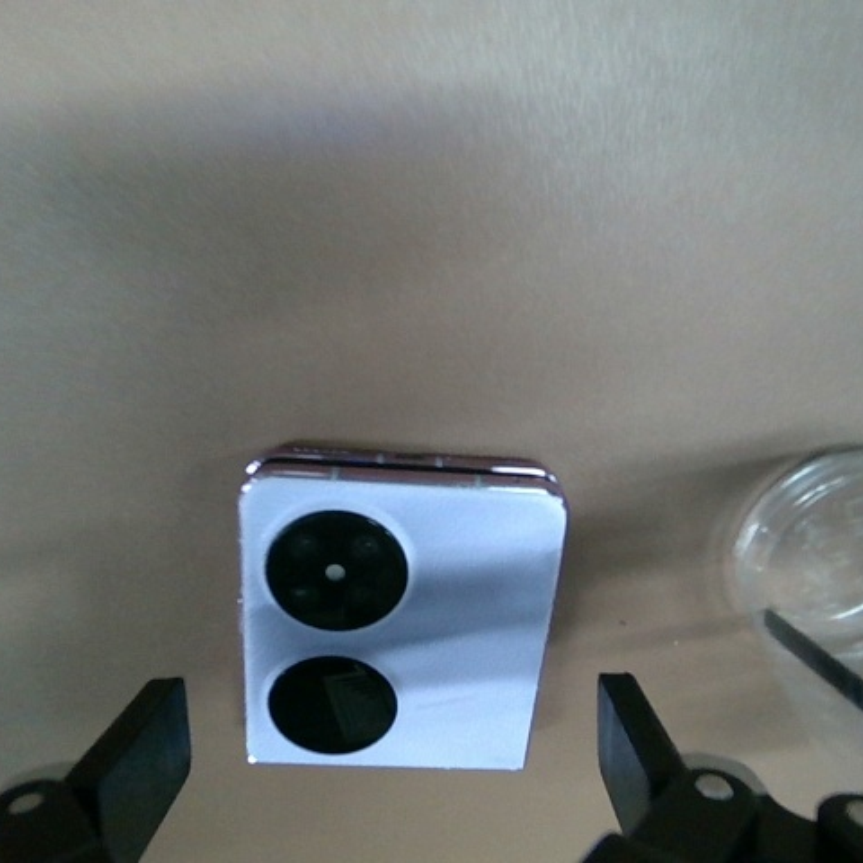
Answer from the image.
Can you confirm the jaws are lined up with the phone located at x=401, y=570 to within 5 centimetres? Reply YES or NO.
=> YES.
